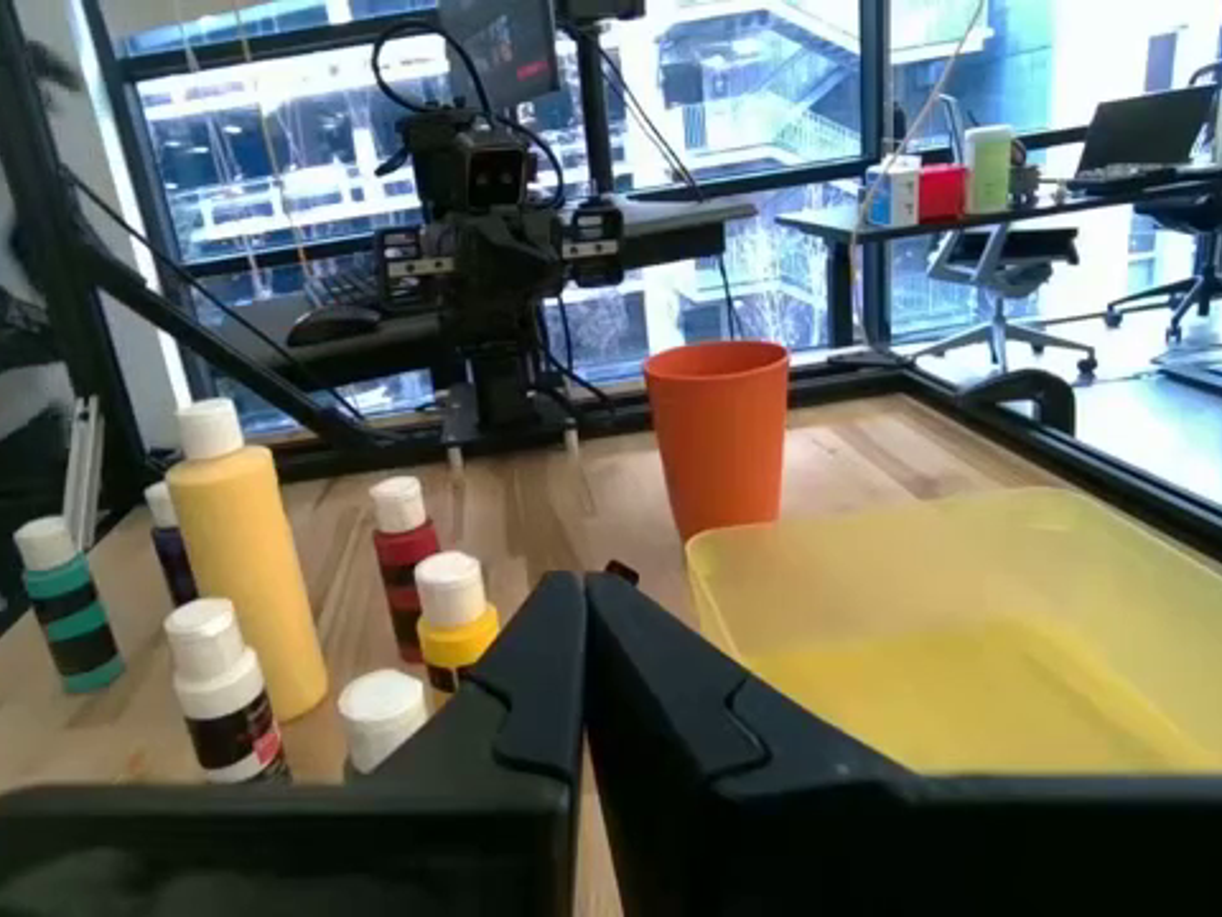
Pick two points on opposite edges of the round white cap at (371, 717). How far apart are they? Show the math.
Real span ≈ 2.6 cm
Endpoints: (347, 738), (415, 681)
Span in the image = √((415 - 347)² + (738 - 681)²) = 89 px
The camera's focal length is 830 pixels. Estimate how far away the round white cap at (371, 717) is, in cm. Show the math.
Distance from the camera = focal length × real span / span in the image = 830 × 2.6 / 89 = 24.2 cm
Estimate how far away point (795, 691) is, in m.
0.384
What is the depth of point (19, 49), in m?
0.647
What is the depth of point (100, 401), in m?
0.741
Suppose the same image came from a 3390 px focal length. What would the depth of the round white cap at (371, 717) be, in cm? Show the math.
Distance from the camera = focal length × real span / span in the image = 3390 × 2.6 / 89 = 99.0 cm
